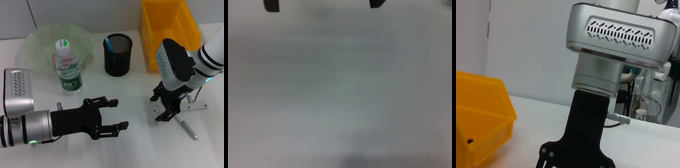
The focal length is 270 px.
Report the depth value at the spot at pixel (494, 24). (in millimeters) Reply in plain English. From the viewpoint of this photo, the spot at pixel (494, 24) is 777 mm away.
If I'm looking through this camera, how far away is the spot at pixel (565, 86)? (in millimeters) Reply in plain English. Seen from the camera, the spot at pixel (565, 86) lies at a depth of 781 mm.
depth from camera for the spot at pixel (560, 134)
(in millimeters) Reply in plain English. Along the camera's viewing axis, the spot at pixel (560, 134) is 570 mm out.
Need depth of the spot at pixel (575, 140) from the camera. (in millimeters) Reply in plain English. The depth of the spot at pixel (575, 140) is 284 mm.
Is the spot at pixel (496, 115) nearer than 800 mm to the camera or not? yes
